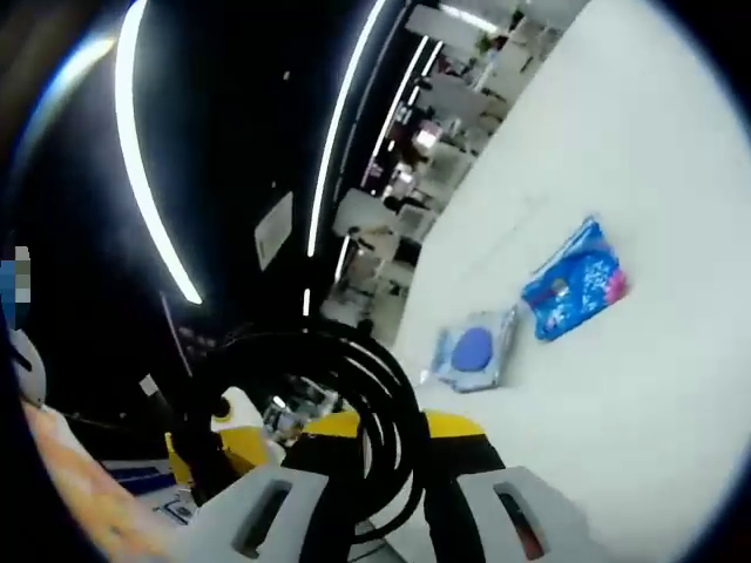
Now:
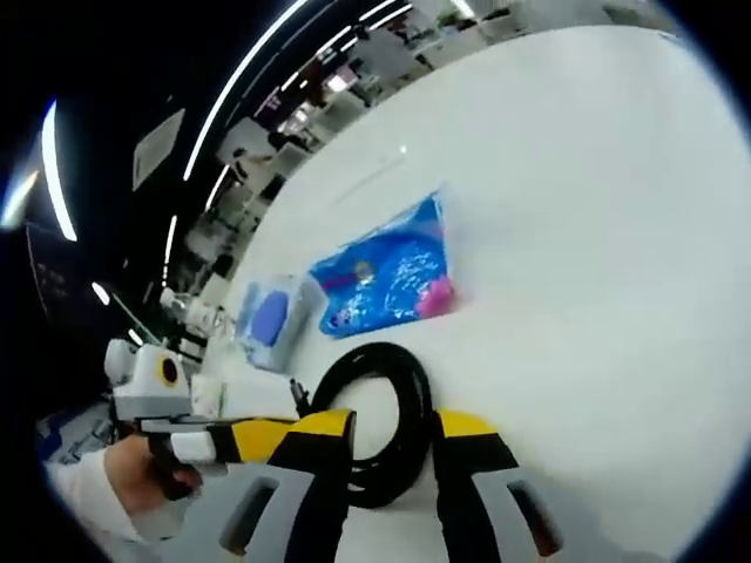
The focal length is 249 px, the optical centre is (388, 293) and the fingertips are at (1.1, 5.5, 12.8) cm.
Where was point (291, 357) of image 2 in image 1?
[505, 372]
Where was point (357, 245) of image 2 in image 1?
[551, 268]
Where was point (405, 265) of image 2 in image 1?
[589, 273]
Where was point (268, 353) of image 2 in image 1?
[478, 376]
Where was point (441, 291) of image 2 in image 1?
[620, 282]
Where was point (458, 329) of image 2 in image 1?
[634, 303]
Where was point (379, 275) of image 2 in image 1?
[571, 285]
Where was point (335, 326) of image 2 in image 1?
[546, 332]
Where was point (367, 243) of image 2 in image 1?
[559, 264]
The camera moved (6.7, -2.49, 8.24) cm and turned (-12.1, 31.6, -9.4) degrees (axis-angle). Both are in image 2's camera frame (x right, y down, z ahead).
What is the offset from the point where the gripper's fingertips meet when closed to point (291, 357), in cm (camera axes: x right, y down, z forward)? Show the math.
In image 1: (505, 372)
Lens distortion: too large to triangulate
Depth by eye: about 24.3 cm
Right of the camera: about -10.2 cm
Down from the camera: about 6.8 cm
Offset = (right, down, depth) - fingertips = (-10.2, 6.8, 24.3) - (1.1, 5.5, 12.8) = (-11.3, 1.3, 11.5) cm
Is that point where the fingertips would close? no
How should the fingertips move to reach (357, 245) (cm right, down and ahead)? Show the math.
In image 1: (551, 268)
Lens distortion: too large to triangulate
Depth by eye: about 20.0 cm
Right of the camera = (x - centre x) * depth / focal length = (357 - 388) * 20.0 / 249 = -2.5 cm
Down from the camera = (y - centre y) * depth / focal length = (245 - 293) * 20.0 / 249 = -3.9 cm
Offset = (right, down, depth) - fingertips = (-2.5, -3.9, 20.0) - (1.1, 5.5, 12.8) = (-3.6, -9.4, 7.2) cm
Is that point where the fingertips would close? no
